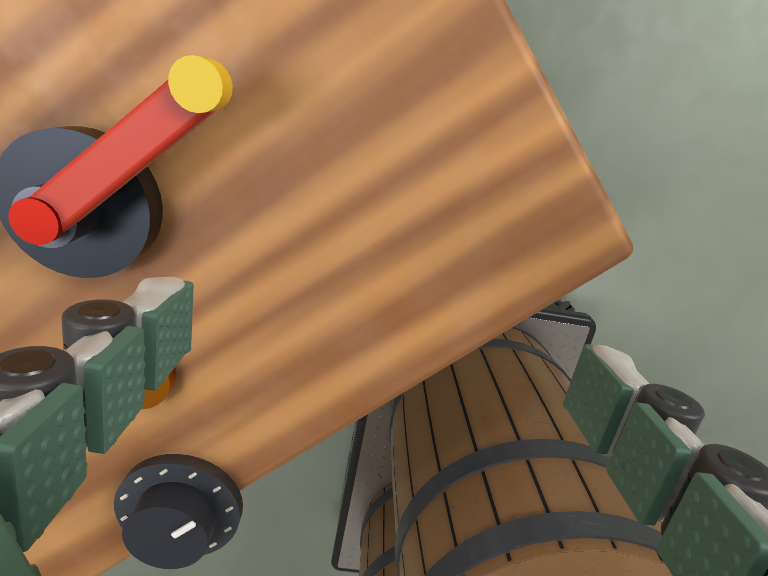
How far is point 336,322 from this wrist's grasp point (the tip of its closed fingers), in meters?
0.239

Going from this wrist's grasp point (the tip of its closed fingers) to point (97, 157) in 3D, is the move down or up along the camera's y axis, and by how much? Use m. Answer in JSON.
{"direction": "up", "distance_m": 0.091}

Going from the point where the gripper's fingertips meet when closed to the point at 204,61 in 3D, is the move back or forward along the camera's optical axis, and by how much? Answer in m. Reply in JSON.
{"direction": "forward", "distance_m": 0.104}

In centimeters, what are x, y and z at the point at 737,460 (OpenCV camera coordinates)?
(7.4, 3.6, 10.2)

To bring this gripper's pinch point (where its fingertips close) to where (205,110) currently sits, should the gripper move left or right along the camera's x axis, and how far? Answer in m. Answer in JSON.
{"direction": "left", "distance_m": 0.096}

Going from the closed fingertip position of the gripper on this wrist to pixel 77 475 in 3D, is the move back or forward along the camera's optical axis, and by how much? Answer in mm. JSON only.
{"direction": "back", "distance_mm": 55}

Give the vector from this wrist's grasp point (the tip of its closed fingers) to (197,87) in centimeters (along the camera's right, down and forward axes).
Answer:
(-9.9, -12.3, 10.8)

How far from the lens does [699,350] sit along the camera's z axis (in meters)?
1.277

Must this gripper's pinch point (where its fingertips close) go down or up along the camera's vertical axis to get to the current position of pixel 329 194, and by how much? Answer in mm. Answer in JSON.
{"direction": "up", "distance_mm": 84}

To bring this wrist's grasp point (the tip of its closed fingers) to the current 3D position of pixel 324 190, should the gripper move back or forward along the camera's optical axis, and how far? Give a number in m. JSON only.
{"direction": "forward", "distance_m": 0.197}

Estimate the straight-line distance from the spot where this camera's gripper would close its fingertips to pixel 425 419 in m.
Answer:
0.675

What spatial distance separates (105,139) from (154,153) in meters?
0.027

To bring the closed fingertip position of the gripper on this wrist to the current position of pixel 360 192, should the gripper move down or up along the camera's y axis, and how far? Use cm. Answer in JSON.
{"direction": "up", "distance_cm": 8.5}

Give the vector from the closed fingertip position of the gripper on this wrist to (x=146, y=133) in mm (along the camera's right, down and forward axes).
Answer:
(-134, -104, 125)

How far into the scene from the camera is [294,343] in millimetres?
390

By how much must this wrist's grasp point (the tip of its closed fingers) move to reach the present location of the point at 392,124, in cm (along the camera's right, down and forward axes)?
(0.4, -12.8, 18.2)

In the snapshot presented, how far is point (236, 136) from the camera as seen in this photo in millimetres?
331

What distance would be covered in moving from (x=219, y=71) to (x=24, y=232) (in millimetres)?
153

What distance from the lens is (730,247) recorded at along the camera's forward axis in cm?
117.4

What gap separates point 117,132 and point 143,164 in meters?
0.021
